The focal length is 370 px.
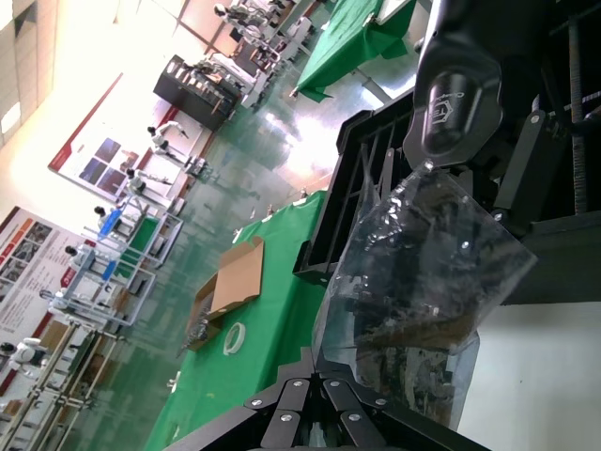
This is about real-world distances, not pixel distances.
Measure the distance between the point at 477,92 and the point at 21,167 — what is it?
8.28m

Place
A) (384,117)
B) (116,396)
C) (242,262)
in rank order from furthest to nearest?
(116,396), (242,262), (384,117)

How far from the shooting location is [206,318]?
1167 mm

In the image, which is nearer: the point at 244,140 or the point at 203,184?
the point at 244,140

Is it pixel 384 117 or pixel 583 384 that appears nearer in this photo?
pixel 583 384

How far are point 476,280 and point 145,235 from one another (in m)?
6.58

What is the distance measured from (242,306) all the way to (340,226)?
61.8 centimetres

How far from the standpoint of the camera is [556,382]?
1.230 ft

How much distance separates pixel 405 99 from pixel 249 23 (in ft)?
18.38

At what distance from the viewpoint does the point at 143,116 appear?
24.928 ft

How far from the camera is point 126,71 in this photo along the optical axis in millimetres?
8041

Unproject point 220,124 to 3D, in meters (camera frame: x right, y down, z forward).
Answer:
(-1.682, -2.145, 7.958)

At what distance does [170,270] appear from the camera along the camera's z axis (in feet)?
19.32

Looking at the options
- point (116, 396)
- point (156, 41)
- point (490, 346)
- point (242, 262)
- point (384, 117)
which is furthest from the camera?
point (156, 41)

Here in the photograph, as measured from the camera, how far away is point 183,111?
778.4cm

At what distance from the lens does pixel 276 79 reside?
6.30m

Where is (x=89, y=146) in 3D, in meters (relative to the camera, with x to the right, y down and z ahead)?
(-4.064, -1.515, 7.129)

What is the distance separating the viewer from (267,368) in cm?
87.1

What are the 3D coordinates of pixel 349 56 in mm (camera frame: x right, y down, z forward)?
(226, -730, 1604)

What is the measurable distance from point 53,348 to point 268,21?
5745mm

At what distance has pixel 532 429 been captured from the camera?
0.37 metres

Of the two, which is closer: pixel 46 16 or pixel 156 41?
pixel 46 16

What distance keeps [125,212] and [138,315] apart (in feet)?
5.98
